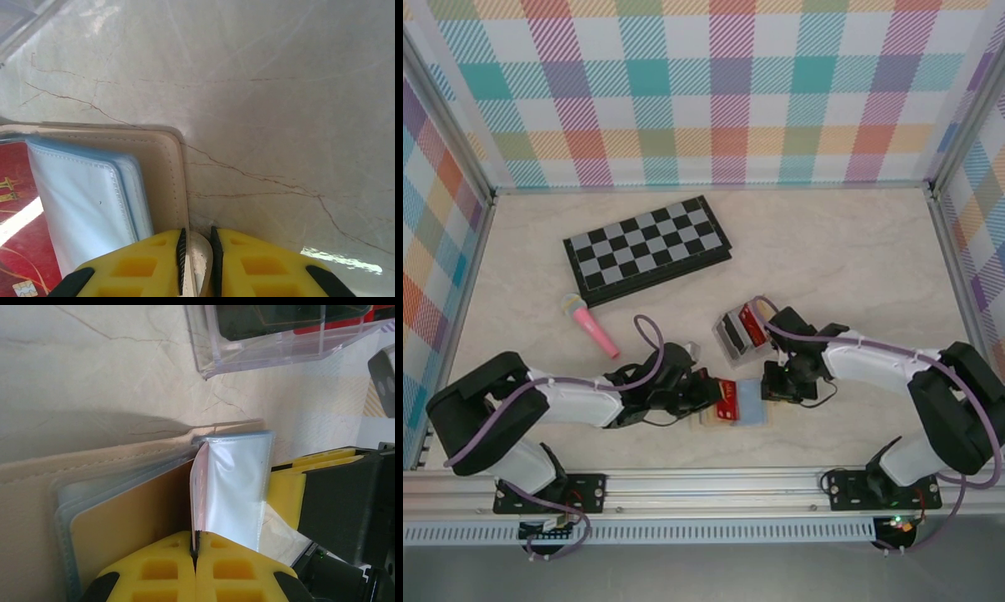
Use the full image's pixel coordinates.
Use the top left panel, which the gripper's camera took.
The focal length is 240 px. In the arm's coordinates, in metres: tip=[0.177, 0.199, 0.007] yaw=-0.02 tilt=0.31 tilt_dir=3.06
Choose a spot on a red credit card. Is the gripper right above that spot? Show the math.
Red credit card: at (15, 211)
Going straight down, the gripper lands at: (198, 241)
Gap right in the picture ≈ -0.085 m
Gap up in the picture ≈ -0.001 m
Picture right, in the arm's axes = (cos(yaw), sin(yaw)) = (cos(-0.02), sin(-0.02)) = (1.000, -0.020)
Picture up, in the arm's axes = (-sin(yaw), cos(yaw)) = (0.020, 1.000)
Move = gap right × picture right + gap up × picture up = -0.085 × (1.000, -0.020) + (-0.001) × (0.020, 1.000) = (-0.085, 0.001) m
Target = tip + move = (0.177, 0.199) + (-0.085, 0.001) = (0.092, 0.200) m
Distance to move = √((-0.085)² + 0.001²) = 0.085 m
Lined up (within 0.02 m)? 0.085 ≥ 0.02, so no
